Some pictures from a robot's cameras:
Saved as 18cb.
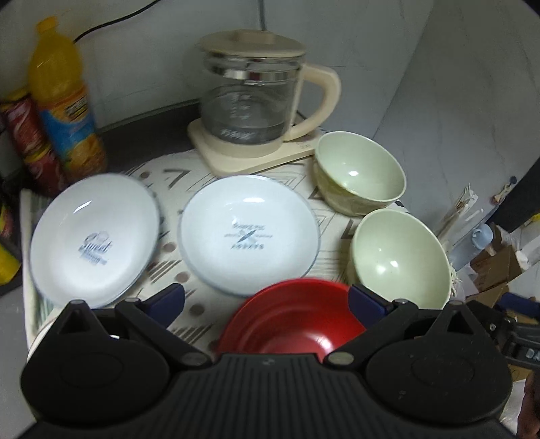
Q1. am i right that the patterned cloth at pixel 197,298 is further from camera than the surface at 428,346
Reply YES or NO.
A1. YES.

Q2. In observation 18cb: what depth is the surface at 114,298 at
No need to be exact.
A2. 23 cm.

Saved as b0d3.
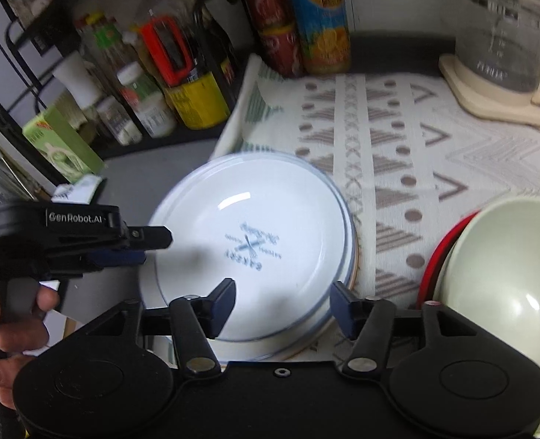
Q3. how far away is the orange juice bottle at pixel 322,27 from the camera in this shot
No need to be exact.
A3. 32 cm.

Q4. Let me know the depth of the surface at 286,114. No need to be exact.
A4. 37 cm.

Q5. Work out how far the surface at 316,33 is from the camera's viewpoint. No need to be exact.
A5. 33 cm.

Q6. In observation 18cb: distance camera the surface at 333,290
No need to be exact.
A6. 23 cm.

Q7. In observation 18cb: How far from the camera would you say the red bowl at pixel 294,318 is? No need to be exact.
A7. 24 cm.

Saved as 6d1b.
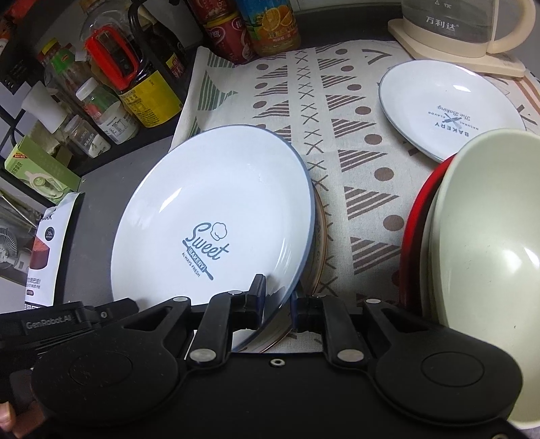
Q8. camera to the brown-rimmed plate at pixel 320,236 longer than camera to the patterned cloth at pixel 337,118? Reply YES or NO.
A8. NO.

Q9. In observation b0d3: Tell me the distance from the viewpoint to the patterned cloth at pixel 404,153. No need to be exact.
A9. 29 cm.

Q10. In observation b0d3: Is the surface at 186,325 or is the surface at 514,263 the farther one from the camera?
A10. The surface at 514,263.

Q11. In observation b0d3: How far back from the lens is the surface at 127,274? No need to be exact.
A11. 32 cm.

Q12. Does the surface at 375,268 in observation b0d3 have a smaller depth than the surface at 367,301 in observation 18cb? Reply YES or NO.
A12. NO.

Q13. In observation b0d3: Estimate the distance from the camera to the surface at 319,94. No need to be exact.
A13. 37 cm.

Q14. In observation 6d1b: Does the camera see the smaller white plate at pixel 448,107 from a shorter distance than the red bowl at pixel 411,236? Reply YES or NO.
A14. NO.

